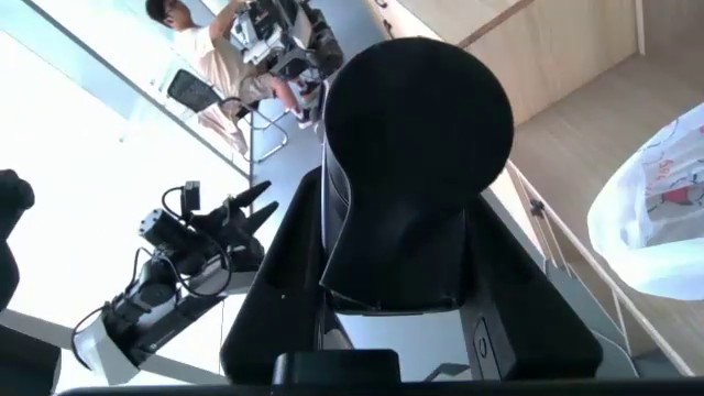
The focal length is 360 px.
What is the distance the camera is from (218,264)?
58.8 centimetres

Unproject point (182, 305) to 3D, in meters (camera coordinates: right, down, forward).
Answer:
(-0.274, 0.178, 0.588)

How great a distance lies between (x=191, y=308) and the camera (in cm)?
58.6

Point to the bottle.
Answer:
(418, 165)

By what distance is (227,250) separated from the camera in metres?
0.590

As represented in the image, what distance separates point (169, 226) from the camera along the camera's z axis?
55.0 centimetres

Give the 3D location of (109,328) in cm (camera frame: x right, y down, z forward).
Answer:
(-39.1, 21.4, 58.2)

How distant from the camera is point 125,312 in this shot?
1.896 ft

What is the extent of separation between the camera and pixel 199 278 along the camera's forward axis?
583 millimetres

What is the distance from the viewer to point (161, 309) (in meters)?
0.592

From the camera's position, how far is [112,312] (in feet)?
1.907
